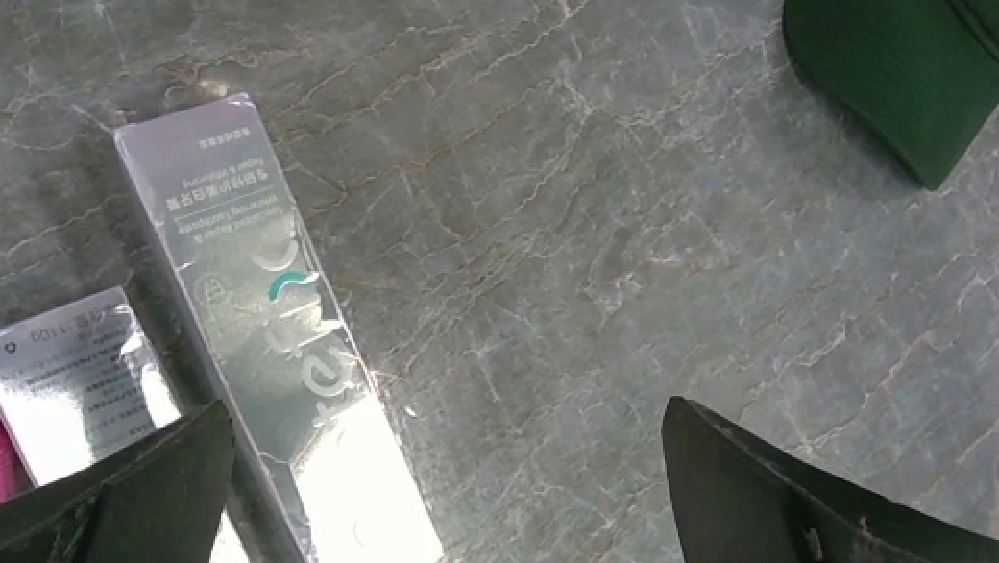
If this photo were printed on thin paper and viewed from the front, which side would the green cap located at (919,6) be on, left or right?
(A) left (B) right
(B)
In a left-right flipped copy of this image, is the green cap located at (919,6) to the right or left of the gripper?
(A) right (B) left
(B)
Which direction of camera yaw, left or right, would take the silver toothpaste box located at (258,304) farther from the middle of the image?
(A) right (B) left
(A)
